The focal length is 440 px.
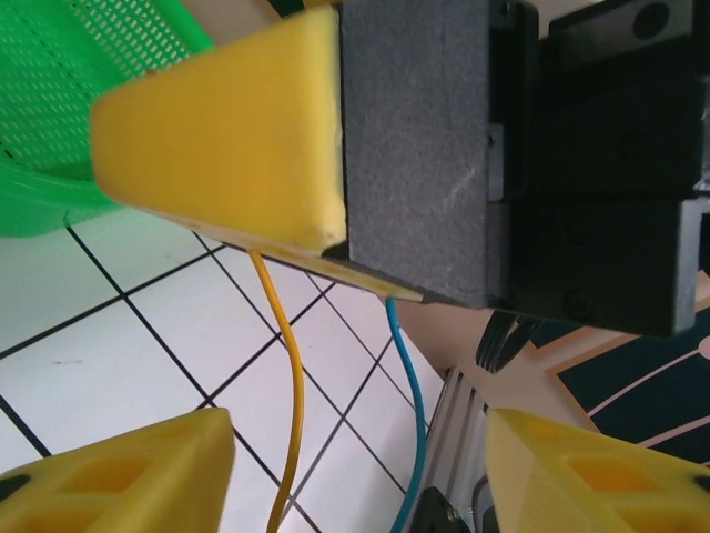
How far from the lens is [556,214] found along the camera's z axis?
89 mm

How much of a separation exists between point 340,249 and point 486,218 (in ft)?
0.107

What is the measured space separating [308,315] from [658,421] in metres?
0.450

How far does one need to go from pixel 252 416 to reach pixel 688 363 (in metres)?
0.486

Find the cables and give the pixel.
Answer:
(297,381)

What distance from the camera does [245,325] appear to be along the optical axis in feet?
1.288

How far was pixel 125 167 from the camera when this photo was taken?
64 millimetres

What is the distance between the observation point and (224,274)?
1.337 feet

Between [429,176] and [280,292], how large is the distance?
0.390m

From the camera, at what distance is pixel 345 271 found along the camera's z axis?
74 millimetres

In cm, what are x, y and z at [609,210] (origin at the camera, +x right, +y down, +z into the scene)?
(4.8, -1.1, 8.1)

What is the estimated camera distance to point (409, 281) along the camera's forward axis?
71 mm

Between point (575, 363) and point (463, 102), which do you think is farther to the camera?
point (575, 363)

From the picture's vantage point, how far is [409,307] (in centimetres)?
62.8

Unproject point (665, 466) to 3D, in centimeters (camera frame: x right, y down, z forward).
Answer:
(4.7, 3.0, 6.6)

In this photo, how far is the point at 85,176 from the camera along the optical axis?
34.8 cm

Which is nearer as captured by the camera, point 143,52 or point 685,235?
point 685,235

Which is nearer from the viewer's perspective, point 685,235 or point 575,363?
point 685,235
